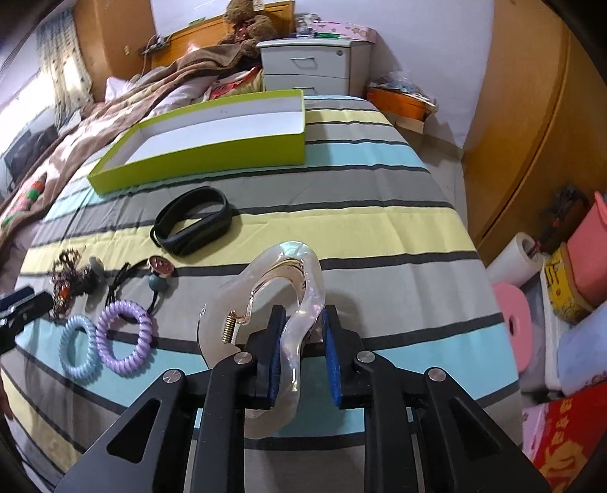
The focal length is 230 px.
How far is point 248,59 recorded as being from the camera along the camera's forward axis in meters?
0.780

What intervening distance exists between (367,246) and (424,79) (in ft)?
4.186

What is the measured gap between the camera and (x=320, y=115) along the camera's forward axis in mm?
268

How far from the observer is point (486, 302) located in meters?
0.118

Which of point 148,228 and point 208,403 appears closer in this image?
point 208,403

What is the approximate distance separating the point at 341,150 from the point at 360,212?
0.089 meters

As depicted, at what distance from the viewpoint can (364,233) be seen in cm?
15.4

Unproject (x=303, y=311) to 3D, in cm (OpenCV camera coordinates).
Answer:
(0.1, 2.4, 9.9)

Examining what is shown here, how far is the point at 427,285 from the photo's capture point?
0.130 meters

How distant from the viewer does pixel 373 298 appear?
0.128 meters

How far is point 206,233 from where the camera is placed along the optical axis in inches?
5.87

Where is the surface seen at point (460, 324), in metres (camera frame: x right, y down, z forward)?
(0.096, 0.042, 0.113)

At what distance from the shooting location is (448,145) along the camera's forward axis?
3.410 ft

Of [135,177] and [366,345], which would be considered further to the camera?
[135,177]

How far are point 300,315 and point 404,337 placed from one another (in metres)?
0.062

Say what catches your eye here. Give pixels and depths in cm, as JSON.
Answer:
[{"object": "striped bed cover", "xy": [379, 234], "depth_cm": 15.3}, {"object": "green box", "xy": [213, 151], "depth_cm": 18.2}]

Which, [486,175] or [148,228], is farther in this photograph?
[486,175]

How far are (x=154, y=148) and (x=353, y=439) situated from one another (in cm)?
36.8
